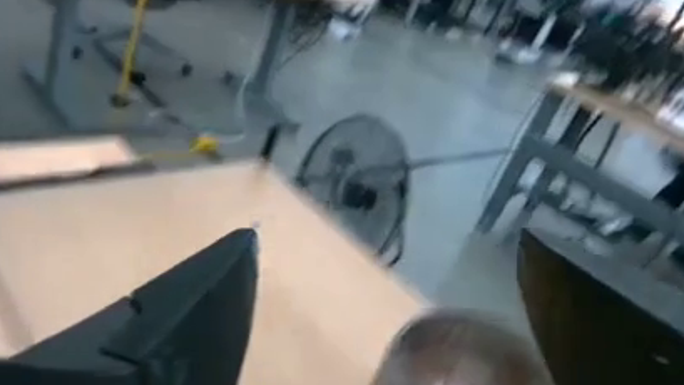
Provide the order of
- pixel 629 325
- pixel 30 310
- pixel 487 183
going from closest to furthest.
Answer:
pixel 629 325, pixel 30 310, pixel 487 183

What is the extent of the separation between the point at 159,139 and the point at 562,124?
2089 mm

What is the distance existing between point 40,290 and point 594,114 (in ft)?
10.04

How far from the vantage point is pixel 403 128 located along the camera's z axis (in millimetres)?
3704

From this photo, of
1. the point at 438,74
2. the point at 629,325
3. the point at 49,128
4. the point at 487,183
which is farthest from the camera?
the point at 438,74

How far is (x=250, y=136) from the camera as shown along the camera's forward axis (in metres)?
2.77

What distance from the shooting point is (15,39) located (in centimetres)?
275.2

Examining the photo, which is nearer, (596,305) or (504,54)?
(596,305)

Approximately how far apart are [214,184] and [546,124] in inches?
96.74

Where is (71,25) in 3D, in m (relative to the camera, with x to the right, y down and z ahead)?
(-1.131, -0.694, 2.178)

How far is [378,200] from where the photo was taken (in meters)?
1.93

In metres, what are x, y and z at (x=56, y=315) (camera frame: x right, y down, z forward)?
(-0.119, 0.051, 0.224)

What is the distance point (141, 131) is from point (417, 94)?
2.69 metres

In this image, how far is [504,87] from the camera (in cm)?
533.6

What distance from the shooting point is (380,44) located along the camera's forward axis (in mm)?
5400

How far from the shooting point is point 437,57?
555.6 cm

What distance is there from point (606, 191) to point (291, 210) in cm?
240.8

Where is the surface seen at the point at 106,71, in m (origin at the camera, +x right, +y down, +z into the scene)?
(-1.257, -0.646, 2.806)

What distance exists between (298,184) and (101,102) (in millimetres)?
1264

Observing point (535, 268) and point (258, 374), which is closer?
point (535, 268)

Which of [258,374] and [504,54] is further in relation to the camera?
[504,54]

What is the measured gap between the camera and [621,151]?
323.7 cm

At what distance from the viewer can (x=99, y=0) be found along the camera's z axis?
3411mm
